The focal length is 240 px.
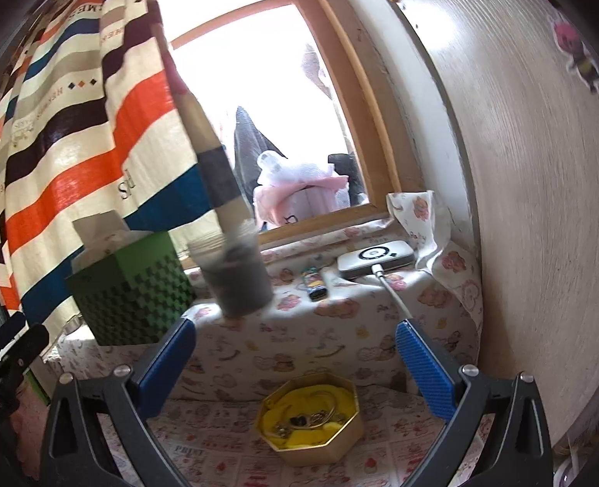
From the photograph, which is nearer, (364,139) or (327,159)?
(364,139)

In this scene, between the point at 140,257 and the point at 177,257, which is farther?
the point at 177,257

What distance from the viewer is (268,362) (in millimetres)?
277

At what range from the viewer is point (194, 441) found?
0.728 ft

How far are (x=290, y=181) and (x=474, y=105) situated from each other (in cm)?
32.8

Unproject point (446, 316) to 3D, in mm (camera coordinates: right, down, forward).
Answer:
(181, 88, 242)

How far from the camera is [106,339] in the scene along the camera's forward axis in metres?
0.267

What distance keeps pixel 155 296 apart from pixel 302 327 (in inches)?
8.06

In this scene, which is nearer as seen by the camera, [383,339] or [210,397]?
[383,339]

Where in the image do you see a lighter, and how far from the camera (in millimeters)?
(314, 284), 283 millimeters

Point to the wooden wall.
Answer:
(530, 184)

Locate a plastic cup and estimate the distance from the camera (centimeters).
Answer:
(237, 276), 27.1 centimeters

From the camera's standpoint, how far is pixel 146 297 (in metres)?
0.260

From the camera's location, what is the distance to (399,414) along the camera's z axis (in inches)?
8.40

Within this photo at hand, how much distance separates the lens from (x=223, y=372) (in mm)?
286

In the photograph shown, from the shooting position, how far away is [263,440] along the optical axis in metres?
0.221

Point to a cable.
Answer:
(391, 292)

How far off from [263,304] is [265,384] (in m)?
0.120

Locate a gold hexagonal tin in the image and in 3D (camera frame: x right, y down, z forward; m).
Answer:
(312,423), at (0.015, 0.205, 0.213)

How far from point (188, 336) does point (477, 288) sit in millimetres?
280

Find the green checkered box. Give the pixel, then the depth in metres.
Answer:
(132, 292), 0.237 metres

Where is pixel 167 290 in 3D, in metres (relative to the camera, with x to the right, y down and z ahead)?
(-0.197, 0.069, 0.309)

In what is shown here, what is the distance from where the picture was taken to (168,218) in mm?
323
